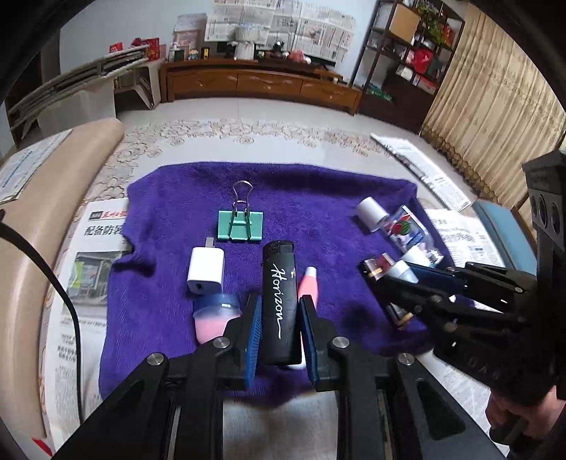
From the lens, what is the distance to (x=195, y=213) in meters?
0.206

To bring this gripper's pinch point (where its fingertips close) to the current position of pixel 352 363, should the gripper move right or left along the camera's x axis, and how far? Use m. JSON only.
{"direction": "right", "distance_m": 0.026}

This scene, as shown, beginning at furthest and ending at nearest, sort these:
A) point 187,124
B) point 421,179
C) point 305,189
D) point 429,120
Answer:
point 429,120 > point 421,179 > point 187,124 > point 305,189

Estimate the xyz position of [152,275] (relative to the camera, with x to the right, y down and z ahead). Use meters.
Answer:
(-0.108, 0.025, 0.163)

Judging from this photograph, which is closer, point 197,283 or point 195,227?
point 197,283

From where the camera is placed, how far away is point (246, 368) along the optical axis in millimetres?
71

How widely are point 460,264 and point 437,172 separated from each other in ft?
1.049

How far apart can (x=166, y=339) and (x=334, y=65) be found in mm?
2340

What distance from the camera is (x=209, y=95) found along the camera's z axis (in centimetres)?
148.5

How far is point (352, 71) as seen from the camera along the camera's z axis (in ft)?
5.629

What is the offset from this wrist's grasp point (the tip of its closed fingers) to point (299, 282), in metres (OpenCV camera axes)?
(0.017, -0.003, 0.056)

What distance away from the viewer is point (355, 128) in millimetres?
1604

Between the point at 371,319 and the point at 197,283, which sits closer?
the point at 197,283

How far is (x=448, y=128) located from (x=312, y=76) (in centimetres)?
168.6

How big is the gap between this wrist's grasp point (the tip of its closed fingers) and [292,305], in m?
0.014

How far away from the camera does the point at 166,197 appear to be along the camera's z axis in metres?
0.193

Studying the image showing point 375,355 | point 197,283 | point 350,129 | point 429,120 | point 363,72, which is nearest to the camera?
point 375,355

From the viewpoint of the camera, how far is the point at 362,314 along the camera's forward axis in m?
0.180

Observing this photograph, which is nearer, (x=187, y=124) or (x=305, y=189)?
(x=305, y=189)

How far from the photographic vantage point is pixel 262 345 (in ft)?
0.359

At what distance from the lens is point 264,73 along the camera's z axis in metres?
1.398

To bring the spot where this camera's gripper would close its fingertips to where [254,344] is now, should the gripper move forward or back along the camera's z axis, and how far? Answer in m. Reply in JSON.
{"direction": "back", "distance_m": 0.039}

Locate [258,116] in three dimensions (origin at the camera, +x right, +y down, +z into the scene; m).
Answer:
(-0.152, -0.950, 1.382)

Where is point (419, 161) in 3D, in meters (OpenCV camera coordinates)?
(0.357, -0.216, 0.441)

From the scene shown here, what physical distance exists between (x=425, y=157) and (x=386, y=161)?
0.792ft

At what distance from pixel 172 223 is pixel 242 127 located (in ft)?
0.838

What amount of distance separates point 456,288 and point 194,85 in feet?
6.701
